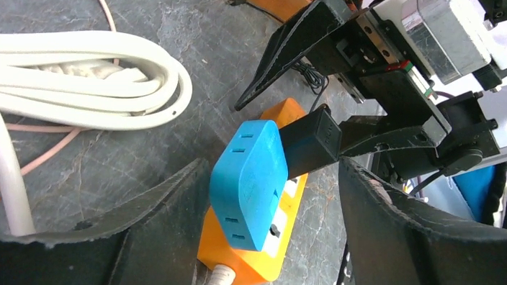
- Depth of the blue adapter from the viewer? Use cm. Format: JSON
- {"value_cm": 15.7}
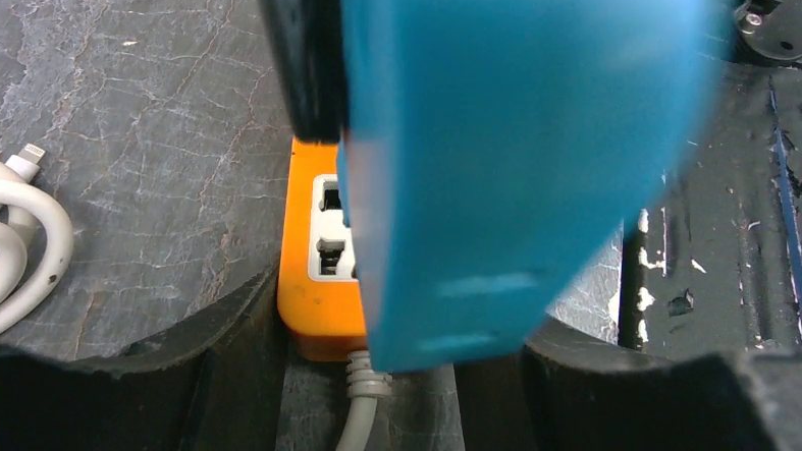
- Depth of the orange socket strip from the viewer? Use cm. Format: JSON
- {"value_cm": 11.7}
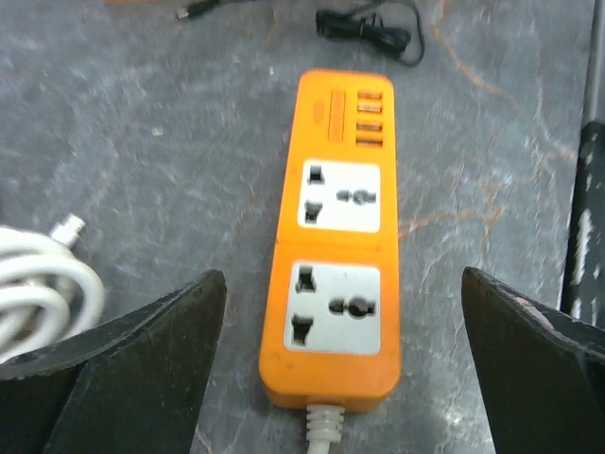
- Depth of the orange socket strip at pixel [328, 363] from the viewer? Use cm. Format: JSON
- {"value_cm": 13.8}
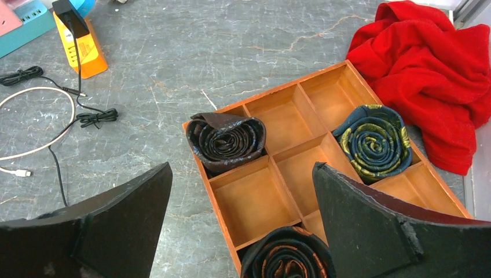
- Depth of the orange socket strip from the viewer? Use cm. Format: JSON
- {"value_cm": 41.4}
